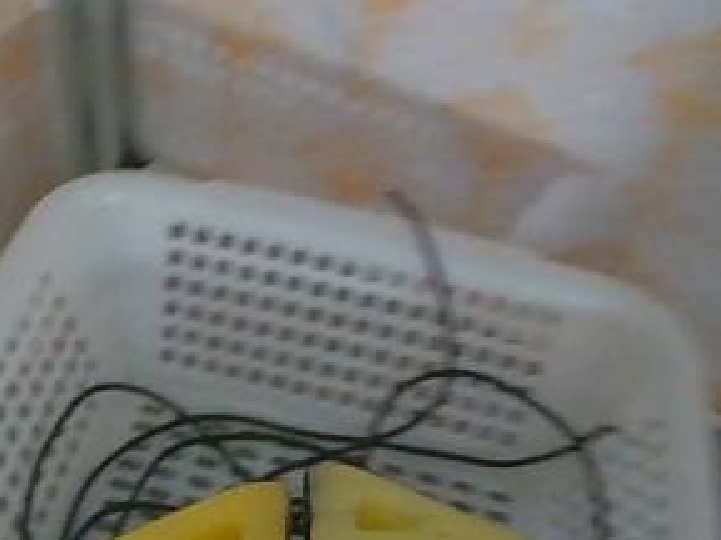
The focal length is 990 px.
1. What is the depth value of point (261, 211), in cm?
39.9
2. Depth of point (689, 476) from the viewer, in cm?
34.9
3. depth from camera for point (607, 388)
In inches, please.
15.7
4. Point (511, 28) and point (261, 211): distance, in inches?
5.3
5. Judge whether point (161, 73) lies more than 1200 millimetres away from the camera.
no
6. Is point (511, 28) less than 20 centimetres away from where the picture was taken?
no
